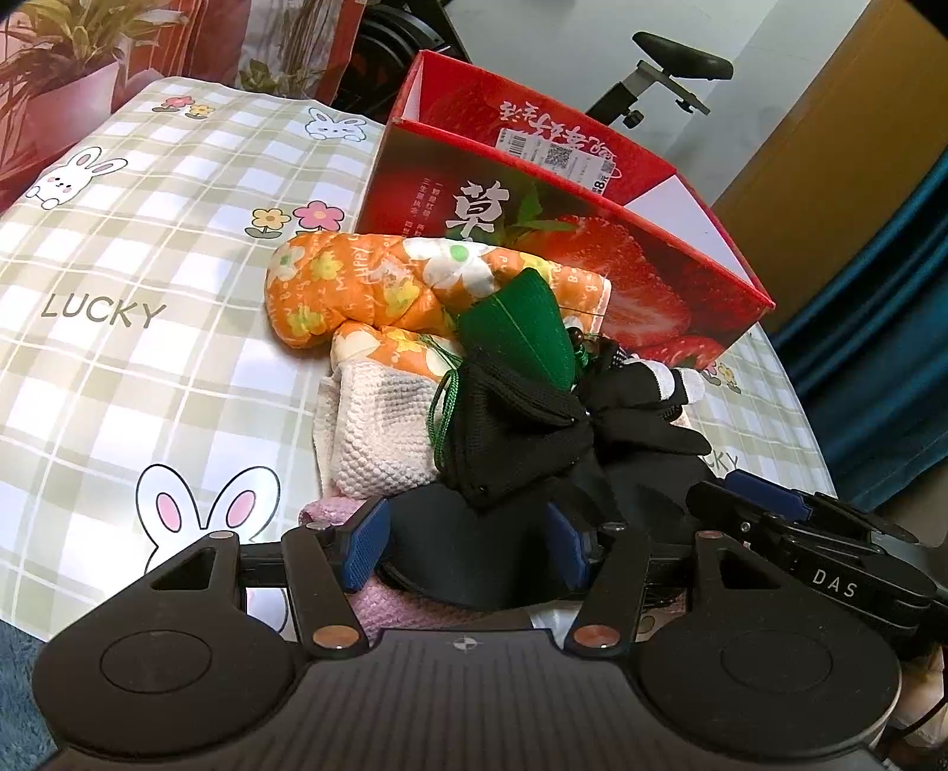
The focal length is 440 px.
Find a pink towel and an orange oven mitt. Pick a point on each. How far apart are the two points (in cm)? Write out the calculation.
Pink towel: at (386, 606), depth ≈ 14.0 cm
Orange oven mitt: at (324, 279), depth ≈ 21.5 cm
Difference in the image plane ≈ 14.2 cm
Depth difference = 21.5 − 14.0 = 7.5 cm
Straight-line distance = √(difference in the image plane² + depth difference²) = √(14.2² + 7.5²) = 16.1 cm
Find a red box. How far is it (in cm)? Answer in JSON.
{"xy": [591, 201], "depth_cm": 22.4}
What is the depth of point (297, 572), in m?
0.079
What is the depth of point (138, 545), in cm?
15.3
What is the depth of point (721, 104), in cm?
85.6
